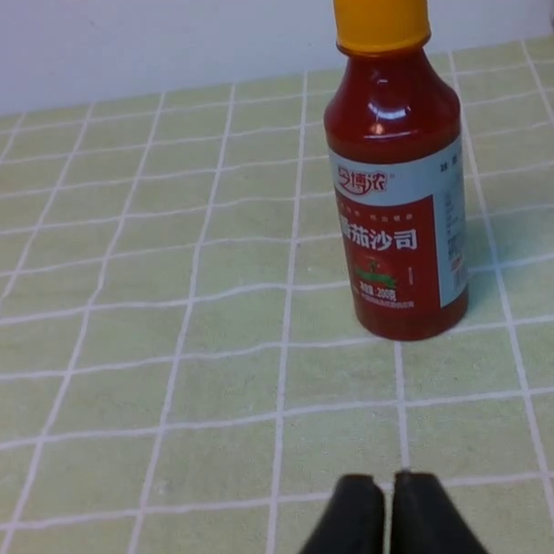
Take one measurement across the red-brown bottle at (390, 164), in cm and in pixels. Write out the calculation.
Actual span ≈ 4.8 cm
Edges: (331, 167), (461, 162)
Span in pixels = sqrt((461 - 331)^2 + (167 - 162)^2) = 130 px
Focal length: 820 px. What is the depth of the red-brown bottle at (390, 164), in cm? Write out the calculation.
Distance = focal length * actual span / span in pixels = 820 * 4.8 / 130 = 30.3 cm
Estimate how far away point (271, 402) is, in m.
0.332
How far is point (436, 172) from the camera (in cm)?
29.9
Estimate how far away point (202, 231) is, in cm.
43.2
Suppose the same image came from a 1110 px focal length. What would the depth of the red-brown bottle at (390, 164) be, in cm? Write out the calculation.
Distance = focal length * actual span / span in pixels = 1110 * 4.8 / 130 = 41.0 cm
